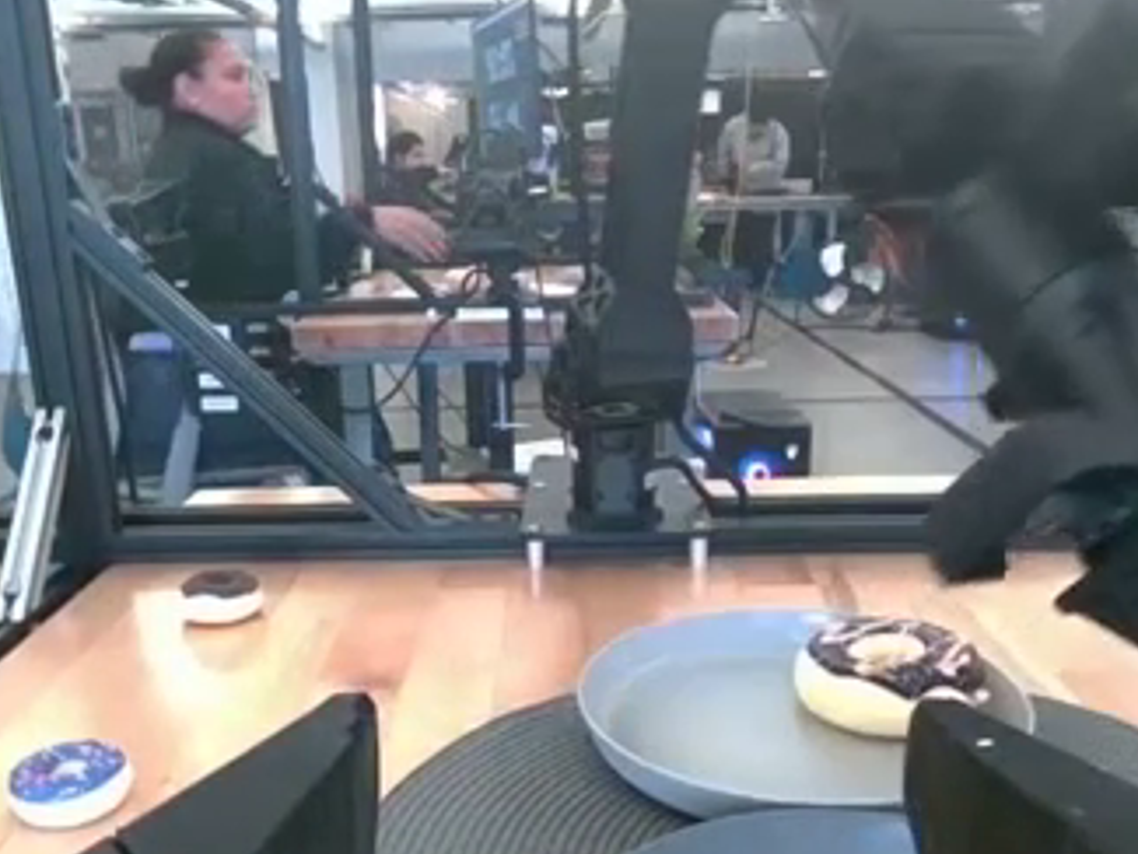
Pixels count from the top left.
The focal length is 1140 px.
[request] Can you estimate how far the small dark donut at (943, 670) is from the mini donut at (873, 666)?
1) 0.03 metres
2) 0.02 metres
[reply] 1
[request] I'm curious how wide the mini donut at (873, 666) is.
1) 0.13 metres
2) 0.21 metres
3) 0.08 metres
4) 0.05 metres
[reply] 3
